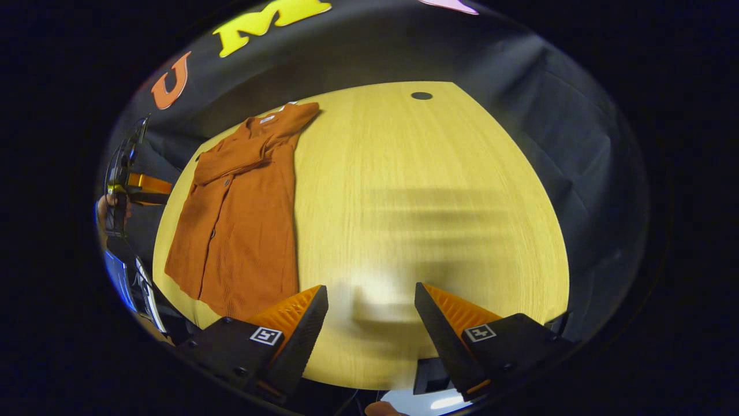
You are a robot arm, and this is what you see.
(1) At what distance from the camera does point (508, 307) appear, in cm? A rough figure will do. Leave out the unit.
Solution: 15
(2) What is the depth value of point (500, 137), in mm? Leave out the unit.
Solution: 273
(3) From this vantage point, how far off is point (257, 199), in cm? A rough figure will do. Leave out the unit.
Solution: 28
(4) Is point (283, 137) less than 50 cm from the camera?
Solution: Yes
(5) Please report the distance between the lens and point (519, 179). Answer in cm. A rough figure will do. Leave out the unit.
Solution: 22
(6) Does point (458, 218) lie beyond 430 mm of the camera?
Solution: No
